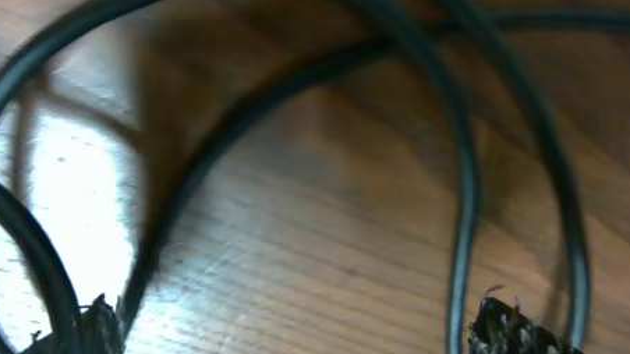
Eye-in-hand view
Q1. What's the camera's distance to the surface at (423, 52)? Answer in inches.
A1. About 3.9 inches.

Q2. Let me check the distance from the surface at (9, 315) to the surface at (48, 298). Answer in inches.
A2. About 0.5 inches.

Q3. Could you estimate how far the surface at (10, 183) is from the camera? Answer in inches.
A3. About 3.7 inches.

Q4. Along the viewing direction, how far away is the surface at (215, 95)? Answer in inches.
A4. About 3.7 inches.

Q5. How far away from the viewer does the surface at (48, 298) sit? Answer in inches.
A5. About 4.2 inches.

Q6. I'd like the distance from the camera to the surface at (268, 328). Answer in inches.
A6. About 4.7 inches.

